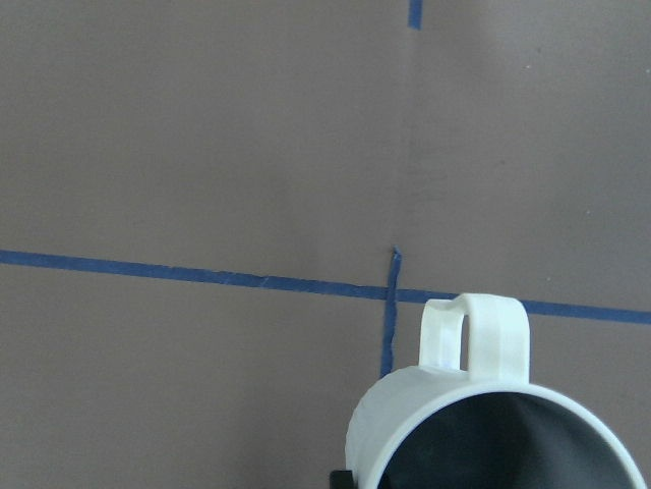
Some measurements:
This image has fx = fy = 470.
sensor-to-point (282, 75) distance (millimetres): 356
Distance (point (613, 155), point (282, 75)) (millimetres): 263
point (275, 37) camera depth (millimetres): 356
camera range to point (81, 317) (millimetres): 350
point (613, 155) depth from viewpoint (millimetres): 366
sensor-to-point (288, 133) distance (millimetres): 357
